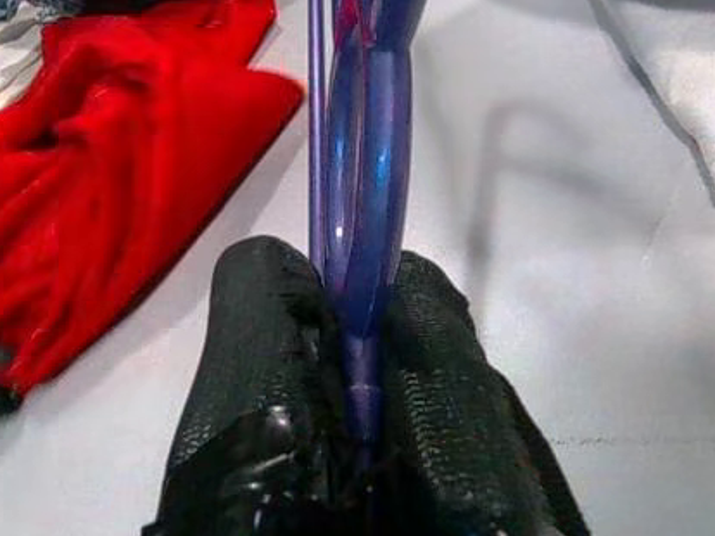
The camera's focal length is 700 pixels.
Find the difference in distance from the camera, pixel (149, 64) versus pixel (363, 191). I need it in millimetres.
about 204 millimeters
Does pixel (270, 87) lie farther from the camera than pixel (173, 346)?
yes
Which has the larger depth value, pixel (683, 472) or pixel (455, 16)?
pixel (455, 16)
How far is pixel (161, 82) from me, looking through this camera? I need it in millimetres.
about 266 millimeters
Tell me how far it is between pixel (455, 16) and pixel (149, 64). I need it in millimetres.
about 129 millimeters
